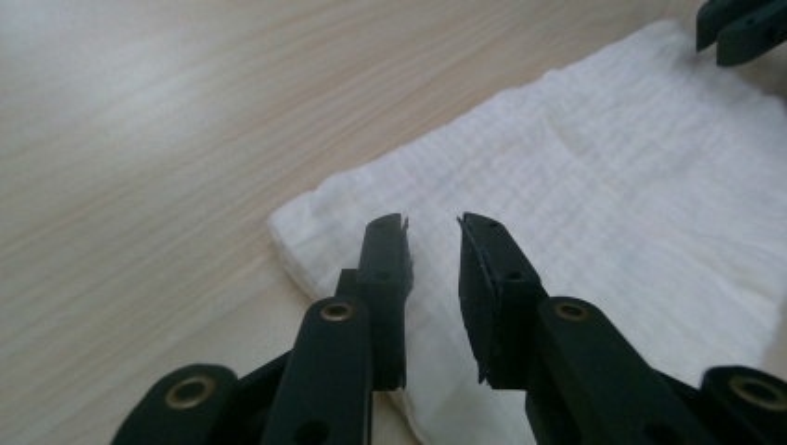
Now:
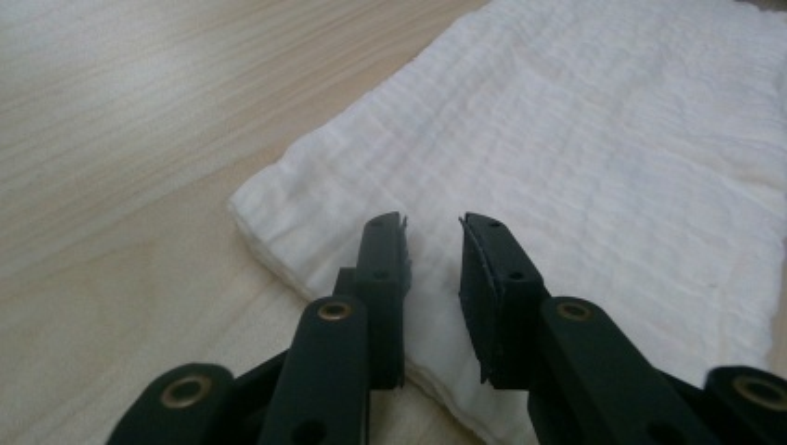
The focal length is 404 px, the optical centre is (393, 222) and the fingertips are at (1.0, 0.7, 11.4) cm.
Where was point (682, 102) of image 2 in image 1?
[698, 201]
